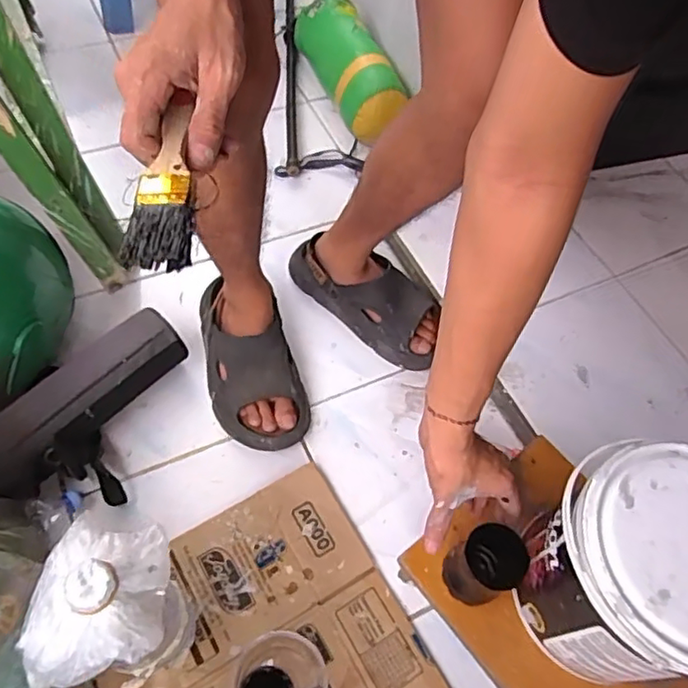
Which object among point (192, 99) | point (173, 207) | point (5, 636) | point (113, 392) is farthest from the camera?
point (113, 392)

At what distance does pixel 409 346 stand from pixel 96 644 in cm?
57.4

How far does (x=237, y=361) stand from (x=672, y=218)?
2.718 feet

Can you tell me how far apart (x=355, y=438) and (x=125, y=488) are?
306 millimetres

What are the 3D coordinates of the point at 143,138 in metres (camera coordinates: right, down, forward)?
(-0.119, -0.122, 0.358)

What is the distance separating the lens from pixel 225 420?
813 millimetres

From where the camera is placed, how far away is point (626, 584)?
455 mm

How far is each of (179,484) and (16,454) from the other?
19.4 centimetres

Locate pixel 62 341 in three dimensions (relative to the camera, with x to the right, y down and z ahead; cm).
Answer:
(-38.6, -0.4, 82.8)

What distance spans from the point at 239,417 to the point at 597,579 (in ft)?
1.596

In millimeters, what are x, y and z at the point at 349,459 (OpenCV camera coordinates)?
(7, 158, 822)

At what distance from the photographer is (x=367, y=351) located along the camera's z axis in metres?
0.913

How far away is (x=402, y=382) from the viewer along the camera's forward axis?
894mm

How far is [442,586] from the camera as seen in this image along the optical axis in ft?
2.027

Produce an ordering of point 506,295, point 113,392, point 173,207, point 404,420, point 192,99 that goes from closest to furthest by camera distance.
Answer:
point 173,207, point 192,99, point 506,295, point 113,392, point 404,420

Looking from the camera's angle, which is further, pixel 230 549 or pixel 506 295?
pixel 230 549

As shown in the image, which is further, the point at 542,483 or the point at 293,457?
the point at 293,457

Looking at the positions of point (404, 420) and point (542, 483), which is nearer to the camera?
point (542, 483)

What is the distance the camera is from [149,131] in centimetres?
35.9

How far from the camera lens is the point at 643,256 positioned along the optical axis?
40.25 inches

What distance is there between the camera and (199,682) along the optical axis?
66.0cm

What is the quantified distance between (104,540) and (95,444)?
33.4 centimetres

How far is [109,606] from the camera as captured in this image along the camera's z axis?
0.418 metres
